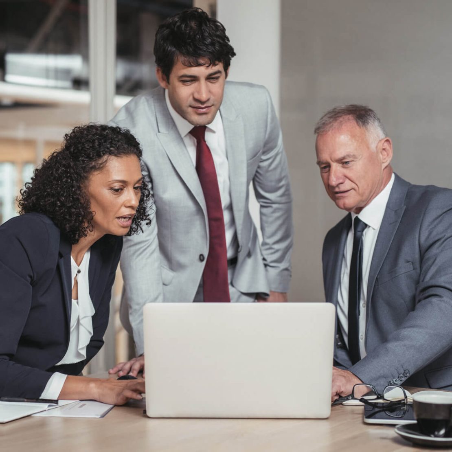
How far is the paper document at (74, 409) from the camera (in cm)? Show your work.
Edge pixels: (35, 414), (105, 415)
Physical size parallel to the image plane ≈ 16.8 cm
Size in the image = sqrt((105 - 35)^2 + (415 - 414)^2) = 70 px
Focal length ≈ 670 px
Distance from the camera = focal length * physical size / size in the image = 670 * 16.8 / 70 = 160.8 cm
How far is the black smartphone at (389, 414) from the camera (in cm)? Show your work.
Edge pixels: (363, 415), (414, 414)
Physical size parallel to the image plane ≈ 11.7 cm
Size in the image = sqrt((414 - 363)^2 + (415 - 414)^2) = 51 px
Distance from the camera = focal length * physical size / size in the image = 670 * 11.7 / 51 = 153.7 cm
